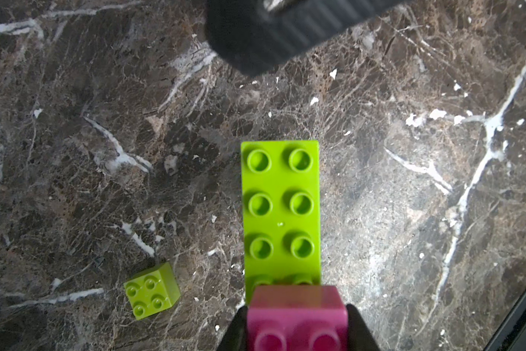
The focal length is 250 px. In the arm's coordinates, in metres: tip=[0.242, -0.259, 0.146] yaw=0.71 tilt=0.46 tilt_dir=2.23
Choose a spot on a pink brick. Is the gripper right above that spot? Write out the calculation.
Pink brick: at (296, 315)
Spot straight below the gripper: (291, 316)
Offset right in the picture ≈ 0.001 m
Offset up in the picture ≈ 0.012 m
Picture right, in the arm's axes = (cos(yaw), sin(yaw)) = (cos(0.71), sin(0.71)) = (0.758, 0.652)
Picture up, in the arm's axes = (-sin(yaw), cos(yaw)) = (-0.652, 0.758)
Move = offset right × picture right + offset up × picture up = 0.001 × (0.758, 0.652) + 0.012 × (-0.652, 0.758) = (-0.007, 0.010) m
New position = tip + move = (0.242, -0.259) + (-0.007, 0.010) = (0.235, -0.249) m
Distance to move = √((-0.007)² + 0.010²) = 0.012 m
Lined up (within 0.02 m)? 0.012 < 0.02, so yes
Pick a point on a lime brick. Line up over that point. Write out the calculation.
Lime brick: at (152, 290)
Spot straight below the gripper: (291, 316)
Offset right in the picture ≈ -0.111 m
Offset up in the picture ≈ -0.038 m (as if seen from straight overhead; perspective puts the point's pixel above the landing spot)
Picture right, in the arm's axes = (cos(yaw), sin(yaw)) = (cos(0.71), sin(0.71)) = (0.758, 0.652)
Picture up, in the arm's axes = (-sin(yaw), cos(yaw)) = (-0.652, 0.758)
Move = offset right × picture right + offset up × picture up = -0.111 × (0.758, 0.652) + (-0.038) × (-0.652, 0.758) = (-0.059, -0.101) m
New position = tip + move = (0.242, -0.259) + (-0.059, -0.101) = (0.183, -0.360) m
Distance to move = √((-0.059)² + (-0.101)²) = 0.117 m
Lined up already (within 0.02 m)? 0.117 ≥ 0.02, so no
